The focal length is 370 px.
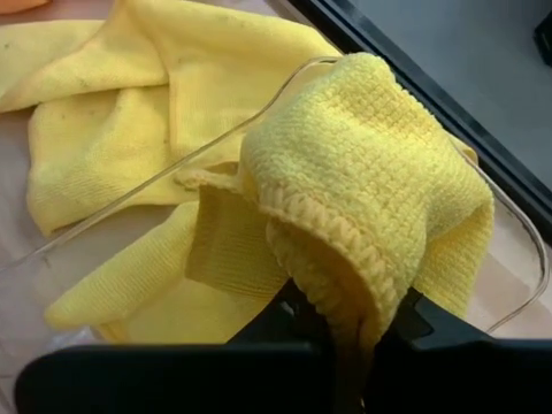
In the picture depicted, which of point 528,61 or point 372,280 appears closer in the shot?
point 372,280

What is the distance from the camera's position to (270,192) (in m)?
0.08

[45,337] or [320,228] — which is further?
[45,337]

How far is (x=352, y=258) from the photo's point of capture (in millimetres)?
73

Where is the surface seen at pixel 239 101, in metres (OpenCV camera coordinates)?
(-0.029, -0.085, 0.308)

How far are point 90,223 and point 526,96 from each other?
2040 mm

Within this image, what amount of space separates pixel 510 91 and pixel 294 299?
204.9cm

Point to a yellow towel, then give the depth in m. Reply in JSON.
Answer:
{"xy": [358, 197], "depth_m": 0.078}

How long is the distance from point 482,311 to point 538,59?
2158 mm

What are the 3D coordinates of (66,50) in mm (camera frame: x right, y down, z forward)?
(-156, -117, 292)

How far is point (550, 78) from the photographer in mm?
1791

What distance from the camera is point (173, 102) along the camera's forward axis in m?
0.29

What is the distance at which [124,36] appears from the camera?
0.31 m

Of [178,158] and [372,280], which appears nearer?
[372,280]

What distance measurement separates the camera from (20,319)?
0.749 ft

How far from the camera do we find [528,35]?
6.228 ft

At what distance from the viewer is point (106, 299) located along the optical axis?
0.19m

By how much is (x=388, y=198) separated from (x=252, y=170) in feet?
0.10
